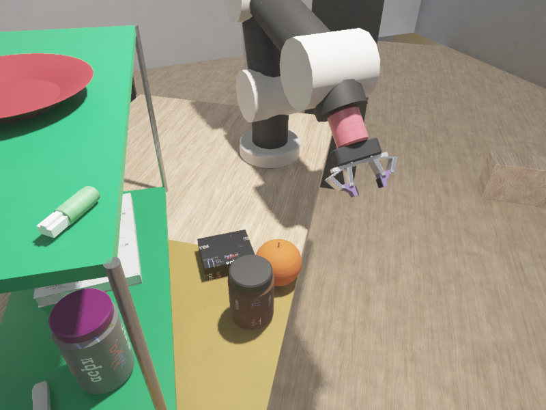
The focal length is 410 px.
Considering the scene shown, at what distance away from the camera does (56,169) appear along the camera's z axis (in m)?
0.329

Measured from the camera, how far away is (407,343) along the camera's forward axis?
155.4 centimetres

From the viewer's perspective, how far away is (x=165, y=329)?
1.890 feet

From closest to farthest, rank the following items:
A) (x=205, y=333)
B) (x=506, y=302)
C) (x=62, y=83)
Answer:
(x=62, y=83) → (x=205, y=333) → (x=506, y=302)

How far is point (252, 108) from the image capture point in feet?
2.732

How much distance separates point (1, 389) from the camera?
50.7cm

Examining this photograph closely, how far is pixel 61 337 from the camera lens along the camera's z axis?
0.429 m

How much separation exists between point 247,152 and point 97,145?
0.563 metres

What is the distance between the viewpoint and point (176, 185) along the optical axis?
863mm

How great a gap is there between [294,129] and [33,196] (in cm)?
81.6

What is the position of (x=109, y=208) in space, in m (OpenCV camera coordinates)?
(-0.117, 0.003, 0.292)

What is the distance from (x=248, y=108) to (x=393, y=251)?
1.316m

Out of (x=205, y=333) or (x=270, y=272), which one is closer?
(x=270, y=272)

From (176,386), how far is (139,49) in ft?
1.678

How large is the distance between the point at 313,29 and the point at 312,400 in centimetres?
119.4

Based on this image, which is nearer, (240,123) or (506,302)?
(240,123)

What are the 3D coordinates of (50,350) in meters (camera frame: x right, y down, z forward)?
(-0.298, 0.194, 0.549)

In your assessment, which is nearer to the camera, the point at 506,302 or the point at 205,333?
the point at 205,333

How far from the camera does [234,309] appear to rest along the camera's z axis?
1.872ft

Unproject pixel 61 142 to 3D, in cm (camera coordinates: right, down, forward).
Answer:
(-18.8, -5.5, 36.2)

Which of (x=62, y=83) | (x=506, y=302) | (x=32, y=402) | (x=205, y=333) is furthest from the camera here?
(x=506, y=302)

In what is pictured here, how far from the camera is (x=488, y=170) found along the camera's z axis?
2218mm

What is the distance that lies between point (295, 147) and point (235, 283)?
46.3 cm
